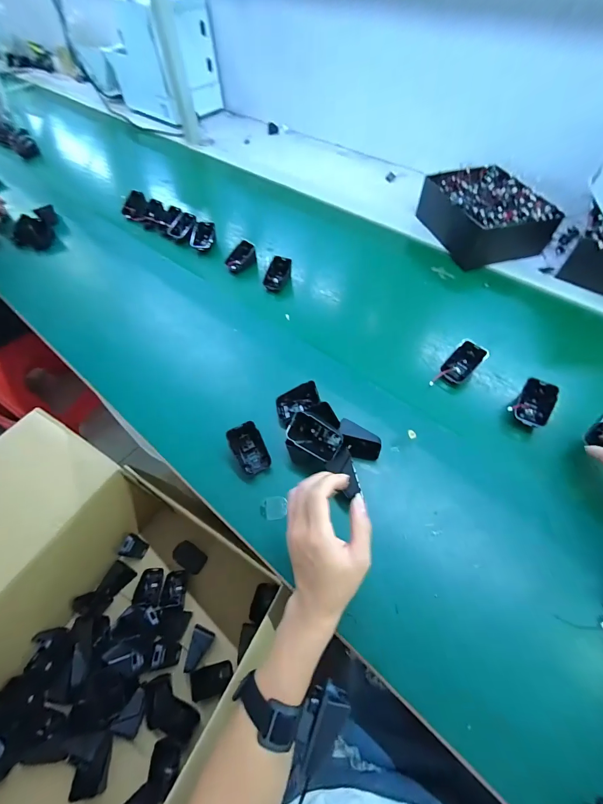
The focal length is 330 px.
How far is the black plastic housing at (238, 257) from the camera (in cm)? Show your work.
Edge pixels: (228, 271), (254, 246)
Actual size ≈ 7.4 cm
Apparent size = √((254 − 228)² + (271 − 246)²) = 36 px
Depth = focal length × actual size ÷ apparent size = 330 × 7.4 ÷ 36 = 67.8 cm
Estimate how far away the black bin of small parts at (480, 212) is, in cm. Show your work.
Edge pixels: (416, 217), (564, 217)
Actual size ≈ 31.6 cm
Apparent size = 564 − 416 = 148 px
Depth = focal length × actual size ÷ apparent size = 330 × 31.6 ÷ 148 = 70.5 cm
